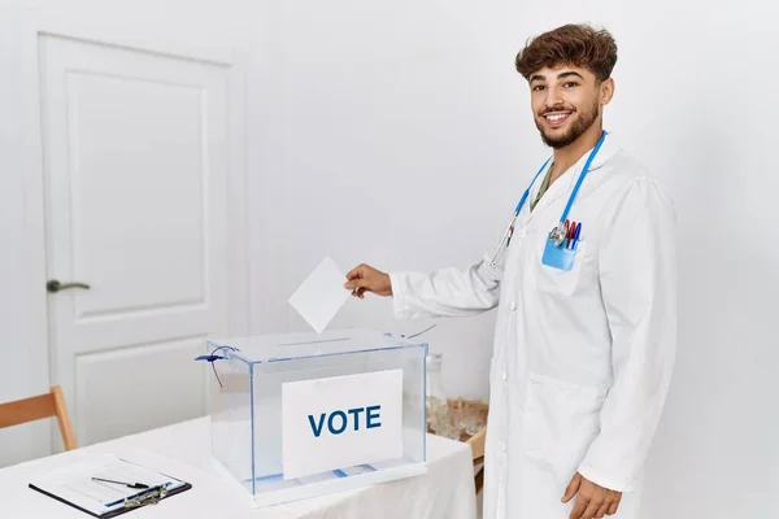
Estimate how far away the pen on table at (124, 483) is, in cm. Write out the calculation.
Edges: (91, 479), (149, 487)
Actual span ~ 11.6 cm
Span in pixels = sqrt((149 - 91)**2 + (487 - 479)**2) = 59 px
Focal length ~ 720 px
Distance = focal length * actual span / span in pixels = 720 * 11.6 / 59 = 141.6 cm
